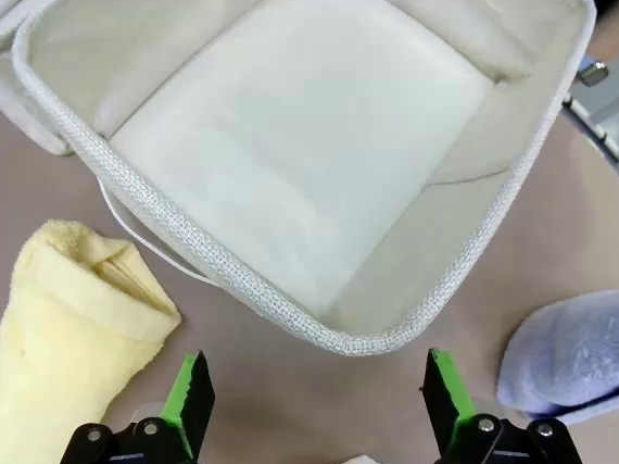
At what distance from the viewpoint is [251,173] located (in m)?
0.262

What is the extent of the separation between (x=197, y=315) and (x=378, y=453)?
0.502 feet

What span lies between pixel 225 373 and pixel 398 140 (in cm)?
20.2

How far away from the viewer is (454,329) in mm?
261

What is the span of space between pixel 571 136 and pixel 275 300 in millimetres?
352

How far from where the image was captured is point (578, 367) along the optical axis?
164 mm

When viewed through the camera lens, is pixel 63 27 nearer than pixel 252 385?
Yes

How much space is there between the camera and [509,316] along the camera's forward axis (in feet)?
0.882

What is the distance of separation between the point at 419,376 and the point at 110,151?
23.1 centimetres

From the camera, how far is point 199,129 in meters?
0.264

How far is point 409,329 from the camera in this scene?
0.383 feet

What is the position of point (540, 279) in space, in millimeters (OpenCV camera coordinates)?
(186, 38, 279)

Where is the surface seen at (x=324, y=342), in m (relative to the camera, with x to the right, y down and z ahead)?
(0.004, 0.032, 0.111)

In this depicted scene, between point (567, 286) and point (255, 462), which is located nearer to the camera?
point (255, 462)

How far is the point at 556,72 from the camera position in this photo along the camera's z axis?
6.60 inches

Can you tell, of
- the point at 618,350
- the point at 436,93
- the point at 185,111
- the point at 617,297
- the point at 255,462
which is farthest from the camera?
the point at 436,93

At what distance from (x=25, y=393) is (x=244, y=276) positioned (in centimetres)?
15.0

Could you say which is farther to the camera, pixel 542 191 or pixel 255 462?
pixel 542 191

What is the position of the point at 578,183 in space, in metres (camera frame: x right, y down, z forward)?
(0.250, -0.048, 0.306)

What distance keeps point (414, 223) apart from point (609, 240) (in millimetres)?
232

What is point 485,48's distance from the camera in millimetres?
279

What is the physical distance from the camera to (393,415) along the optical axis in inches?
9.54

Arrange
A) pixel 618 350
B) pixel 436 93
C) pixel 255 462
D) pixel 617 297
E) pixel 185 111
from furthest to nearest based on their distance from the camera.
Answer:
pixel 436 93 > pixel 185 111 > pixel 255 462 > pixel 617 297 > pixel 618 350
